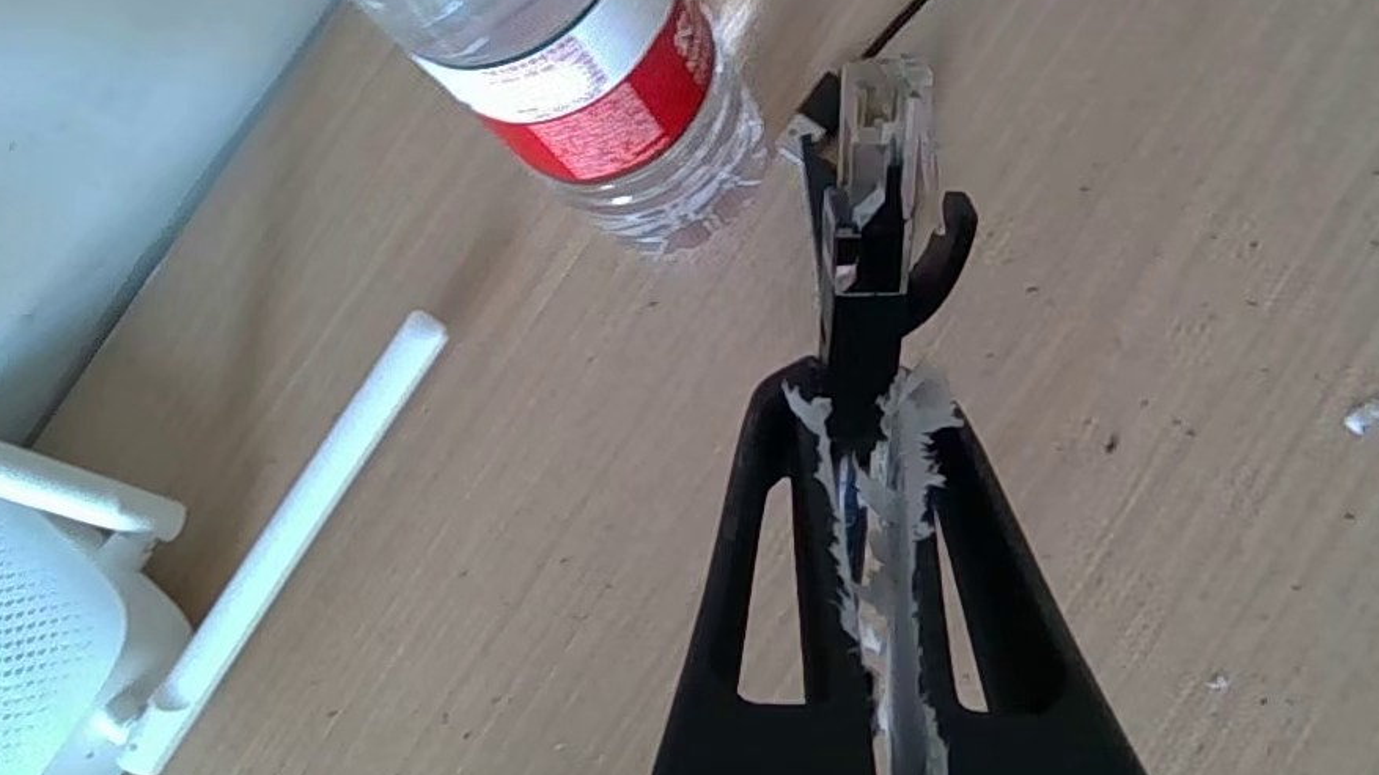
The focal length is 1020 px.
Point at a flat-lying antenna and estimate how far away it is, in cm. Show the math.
Pixel: (283, 538)
Edges: (126, 772), (438, 322)
Span in pixels = √((438 - 126)² + (772 - 322)²) = 548 px
Real span ≈ 17.6 cm
Depth = focal length × real span / span in pixels = 1020 × 17.6 / 548 = 32.8 cm
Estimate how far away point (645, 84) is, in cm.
24.3
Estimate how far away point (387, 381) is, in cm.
32.1
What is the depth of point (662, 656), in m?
0.301
